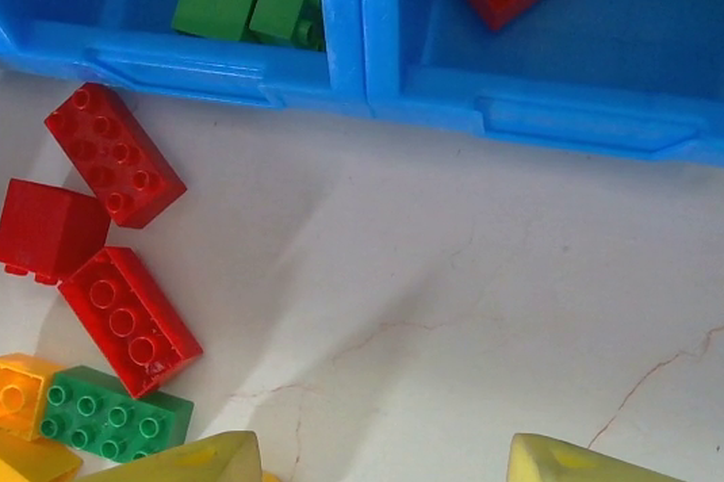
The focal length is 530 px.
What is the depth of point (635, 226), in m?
0.229
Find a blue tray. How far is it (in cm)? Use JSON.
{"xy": [80, 11], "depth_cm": 23.4}
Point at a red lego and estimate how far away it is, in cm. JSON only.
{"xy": [96, 129], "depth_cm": 24.1}
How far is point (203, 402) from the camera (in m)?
0.257
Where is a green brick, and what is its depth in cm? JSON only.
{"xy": [92, 416], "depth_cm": 24.4}
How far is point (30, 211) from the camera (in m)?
0.235
